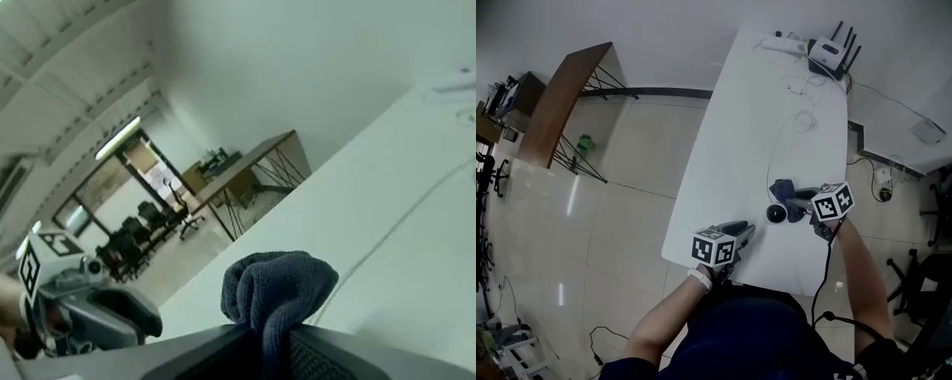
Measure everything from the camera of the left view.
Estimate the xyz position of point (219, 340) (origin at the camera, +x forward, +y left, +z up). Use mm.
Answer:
(73, 11, -67)

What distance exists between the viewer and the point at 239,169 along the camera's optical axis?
154.4cm

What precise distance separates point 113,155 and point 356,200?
5089 millimetres

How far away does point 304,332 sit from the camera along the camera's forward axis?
0.247ft

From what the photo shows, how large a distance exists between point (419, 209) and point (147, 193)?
4.864 meters

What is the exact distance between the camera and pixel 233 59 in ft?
4.787

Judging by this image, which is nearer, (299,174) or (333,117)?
(333,117)

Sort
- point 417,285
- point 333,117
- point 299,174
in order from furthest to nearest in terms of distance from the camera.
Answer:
1. point 299,174
2. point 333,117
3. point 417,285

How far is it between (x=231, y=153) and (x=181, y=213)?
5.354 ft

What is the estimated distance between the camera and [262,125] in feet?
5.836

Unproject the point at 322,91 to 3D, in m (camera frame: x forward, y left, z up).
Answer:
(1.001, -0.441, 0.562)

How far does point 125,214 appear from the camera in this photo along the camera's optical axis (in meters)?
4.330

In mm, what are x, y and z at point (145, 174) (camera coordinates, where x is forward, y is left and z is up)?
(4515, 2118, 398)

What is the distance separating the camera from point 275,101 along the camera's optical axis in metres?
1.407

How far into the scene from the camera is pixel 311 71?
0.965 metres

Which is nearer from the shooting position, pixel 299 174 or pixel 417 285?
pixel 417 285

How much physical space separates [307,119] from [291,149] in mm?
388

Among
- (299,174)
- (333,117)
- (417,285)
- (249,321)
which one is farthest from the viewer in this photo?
(299,174)

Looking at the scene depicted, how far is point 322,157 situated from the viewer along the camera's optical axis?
136.1 cm

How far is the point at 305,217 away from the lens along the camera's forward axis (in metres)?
0.344

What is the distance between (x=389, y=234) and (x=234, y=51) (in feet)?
5.346

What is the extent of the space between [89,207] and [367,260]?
536.7 centimetres

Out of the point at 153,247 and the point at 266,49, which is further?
the point at 153,247
